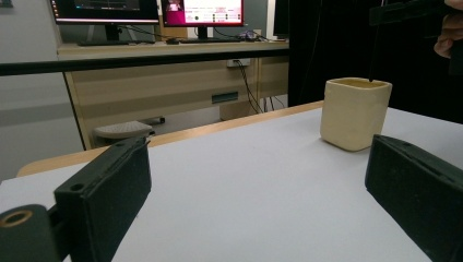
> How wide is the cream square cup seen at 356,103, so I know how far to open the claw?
9.7 centimeters
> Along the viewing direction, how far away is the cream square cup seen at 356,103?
36.2 centimeters
